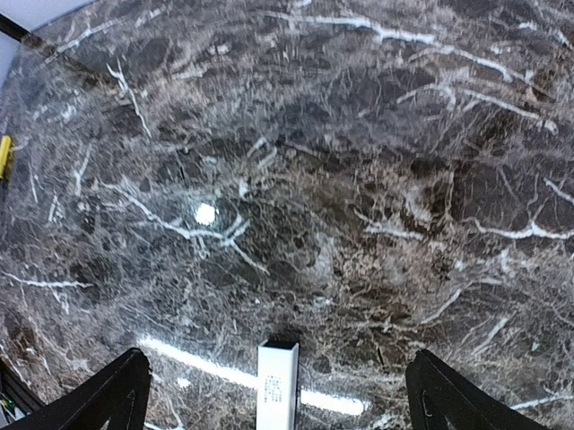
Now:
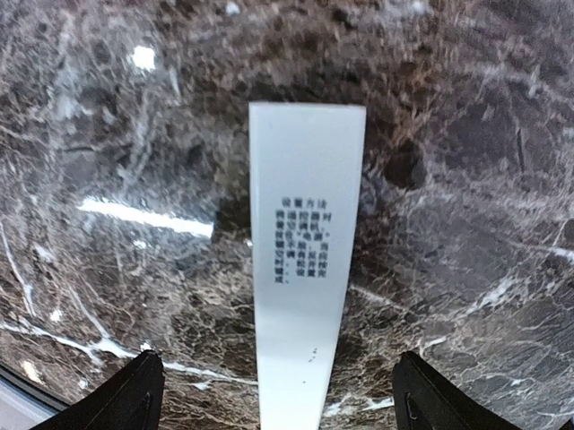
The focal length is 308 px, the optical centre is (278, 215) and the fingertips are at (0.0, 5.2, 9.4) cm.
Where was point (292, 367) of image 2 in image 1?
out of view
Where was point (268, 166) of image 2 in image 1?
[263, 366]
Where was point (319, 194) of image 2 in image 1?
[278, 375]
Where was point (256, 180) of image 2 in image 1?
[259, 369]
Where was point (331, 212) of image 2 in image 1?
[282, 381]
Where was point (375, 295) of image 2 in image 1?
[313, 417]
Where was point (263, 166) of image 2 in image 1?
[261, 367]
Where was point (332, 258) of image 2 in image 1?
[283, 396]
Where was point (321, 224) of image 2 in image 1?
[279, 384]
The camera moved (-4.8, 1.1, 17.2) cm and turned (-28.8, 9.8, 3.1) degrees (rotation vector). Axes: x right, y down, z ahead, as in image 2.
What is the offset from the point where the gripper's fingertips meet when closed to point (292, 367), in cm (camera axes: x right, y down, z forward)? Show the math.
Same point in image 1: out of view, so can't triangulate
Depth by eye ≈ 10.5 cm
Right of the camera ≈ 0.5 cm
Down from the camera ≈ 5.6 cm
Offset = (right, down, depth) - fingertips = (0.5, 5.6, 10.5) - (0.0, 5.2, 9.4) = (0.5, 0.4, 1.1) cm
Would closing now pinch that exact spot? maybe
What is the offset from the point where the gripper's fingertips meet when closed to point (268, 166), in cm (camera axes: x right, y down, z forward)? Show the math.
Same point in image 1: (263, 366)
Lens distortion: significant, but it mostly cancels in the depth
Without the rotation = (263, 366) rotated by (28.8, -9.8, -3.1) degrees = (216, 203)
Shift in x = 216 - 268 = -52 px
Pixels from centre = 216 - 278 = -62 px
Depth = (focal length × move right - pixels from centre × move ahead) / shift = (308 × (-4.8) - (-62) × 17.2) / (-52) = (-1478.4 - (-1066.4)) / (-52) = -412 / (-52) = 7.9 cm
Right of the camera = (x - centre x) × depth / focal length = (268 - 278) × 7.9 / 308 = -0.3 cm
Down from the camera = (y - centre y) × depth / focal length = (166 - 215) × 7.9 / 308 = -1.3 cm
Offset = (right, down, depth) - fingertips = (-0.3, -1.3, 7.9) - (0.0, 5.2, 9.4) = (-0.3, -6.5, -1.5) cm
Would closing now pinch that exact spot? no
